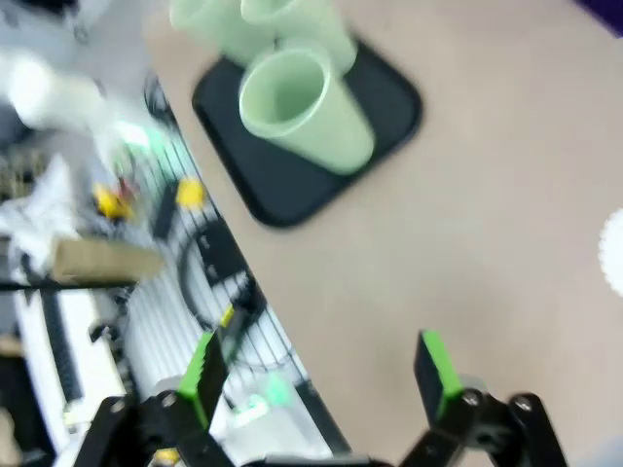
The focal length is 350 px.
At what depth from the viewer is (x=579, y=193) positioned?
29.7 centimetres

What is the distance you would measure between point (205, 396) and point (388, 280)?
0.985 ft

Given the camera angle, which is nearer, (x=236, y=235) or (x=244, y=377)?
(x=236, y=235)

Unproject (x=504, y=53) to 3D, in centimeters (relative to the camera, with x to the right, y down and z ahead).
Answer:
(23.0, -23.3, 33.9)

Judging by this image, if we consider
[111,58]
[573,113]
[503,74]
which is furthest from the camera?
[111,58]

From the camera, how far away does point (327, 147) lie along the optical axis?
0.32m

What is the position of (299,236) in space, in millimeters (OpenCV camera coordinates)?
(-19, -11, 432)

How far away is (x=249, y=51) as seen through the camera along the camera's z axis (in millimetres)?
453

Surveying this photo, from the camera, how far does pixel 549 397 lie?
29.3cm

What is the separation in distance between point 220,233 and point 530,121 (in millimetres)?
544

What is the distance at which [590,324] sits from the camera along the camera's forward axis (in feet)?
0.93

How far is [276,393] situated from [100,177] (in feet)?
2.59

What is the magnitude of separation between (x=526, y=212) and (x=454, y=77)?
180mm

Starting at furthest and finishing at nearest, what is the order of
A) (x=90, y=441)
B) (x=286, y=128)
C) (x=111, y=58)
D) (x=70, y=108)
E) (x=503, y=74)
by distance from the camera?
(x=111, y=58)
(x=70, y=108)
(x=503, y=74)
(x=286, y=128)
(x=90, y=441)

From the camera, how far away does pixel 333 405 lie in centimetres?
39.5

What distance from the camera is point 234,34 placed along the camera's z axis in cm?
40.9

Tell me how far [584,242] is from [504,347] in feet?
0.46

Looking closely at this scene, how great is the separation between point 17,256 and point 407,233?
1.43m

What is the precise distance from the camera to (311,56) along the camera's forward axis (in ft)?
0.89

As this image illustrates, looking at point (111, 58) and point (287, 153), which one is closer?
point (287, 153)

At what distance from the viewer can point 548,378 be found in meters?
0.30

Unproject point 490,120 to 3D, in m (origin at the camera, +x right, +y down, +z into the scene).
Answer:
(0.197, -0.140, 0.344)

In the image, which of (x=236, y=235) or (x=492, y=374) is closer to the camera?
(x=492, y=374)
